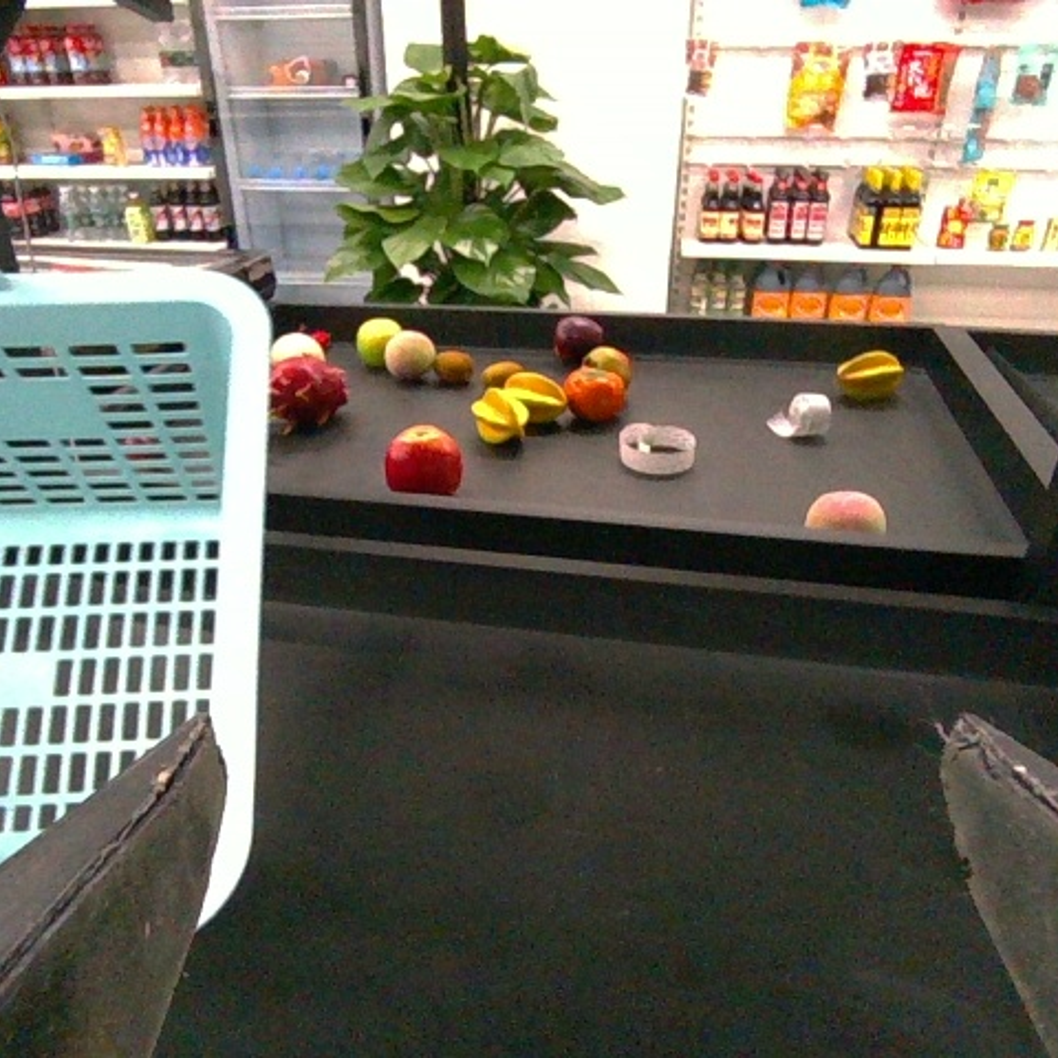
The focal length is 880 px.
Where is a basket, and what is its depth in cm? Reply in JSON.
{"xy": [29, 452], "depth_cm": 50.8}
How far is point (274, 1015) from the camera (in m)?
0.525
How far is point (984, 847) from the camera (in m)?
0.093
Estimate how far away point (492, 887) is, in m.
0.598
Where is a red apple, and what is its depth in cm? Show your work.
Pixel: (419, 461)
Opposite edges: (386, 460), (461, 460)
Apparent size = 461 − 386 = 75 px
Actual size ≈ 9.0 cm
Depth = focal length × actual size ÷ apparent size = 880 × 9.0 ÷ 75 = 105.6 cm
